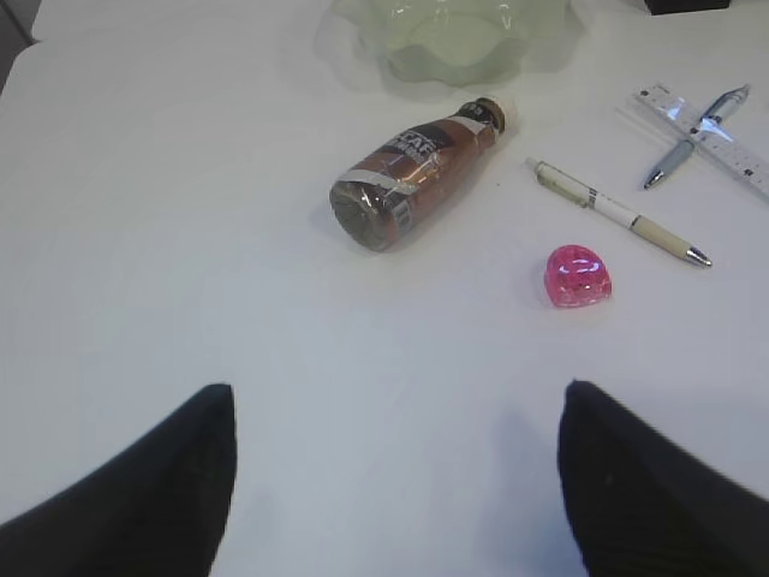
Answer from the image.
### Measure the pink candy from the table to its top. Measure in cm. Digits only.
1.8

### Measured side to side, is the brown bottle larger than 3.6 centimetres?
yes

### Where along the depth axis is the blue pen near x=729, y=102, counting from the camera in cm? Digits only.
47.3

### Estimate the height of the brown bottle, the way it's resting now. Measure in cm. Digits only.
6.0

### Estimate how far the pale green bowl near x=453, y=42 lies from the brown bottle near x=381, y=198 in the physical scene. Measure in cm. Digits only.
25.9

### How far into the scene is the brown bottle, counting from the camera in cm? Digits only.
38.6

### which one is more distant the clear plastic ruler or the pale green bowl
pale green bowl

